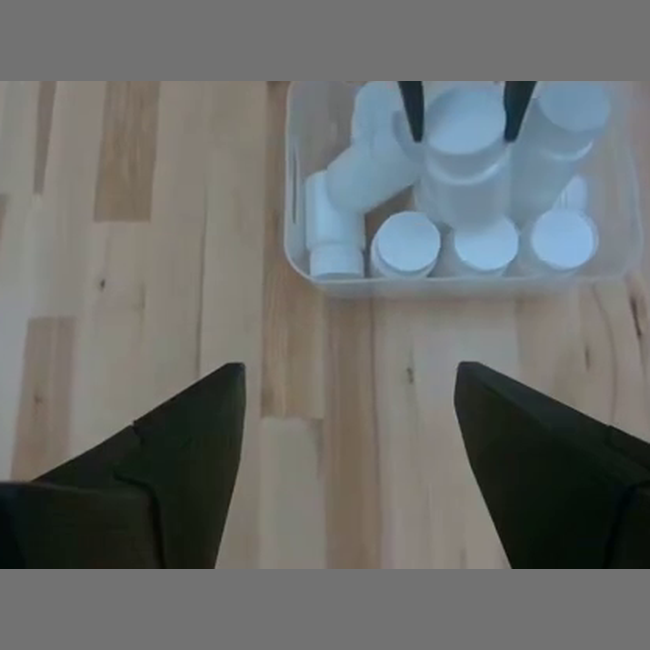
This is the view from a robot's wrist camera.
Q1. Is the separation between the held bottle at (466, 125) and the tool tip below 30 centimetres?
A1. Yes.

